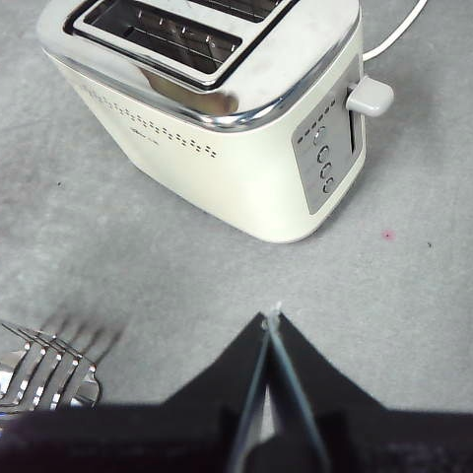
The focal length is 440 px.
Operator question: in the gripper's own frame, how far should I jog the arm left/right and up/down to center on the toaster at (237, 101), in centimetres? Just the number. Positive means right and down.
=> (-2.4, -5.0)
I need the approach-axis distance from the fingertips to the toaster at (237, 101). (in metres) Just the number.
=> 0.173
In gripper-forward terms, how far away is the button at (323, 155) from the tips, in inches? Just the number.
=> 8.9
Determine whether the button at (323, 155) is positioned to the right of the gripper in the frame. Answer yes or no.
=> Yes
